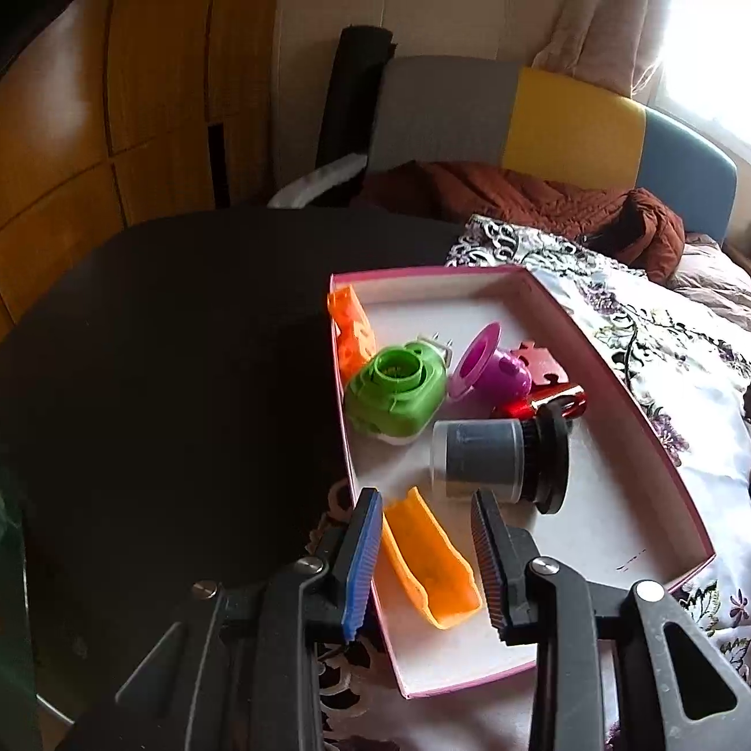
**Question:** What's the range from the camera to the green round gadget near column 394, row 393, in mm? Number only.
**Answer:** 193

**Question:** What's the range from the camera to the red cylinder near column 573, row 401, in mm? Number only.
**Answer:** 225

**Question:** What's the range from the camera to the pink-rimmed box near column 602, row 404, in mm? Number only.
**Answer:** 243

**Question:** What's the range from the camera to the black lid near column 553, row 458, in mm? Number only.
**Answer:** 163

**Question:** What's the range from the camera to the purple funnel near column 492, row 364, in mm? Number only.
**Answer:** 216

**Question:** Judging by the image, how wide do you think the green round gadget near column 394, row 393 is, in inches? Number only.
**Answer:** 1.9

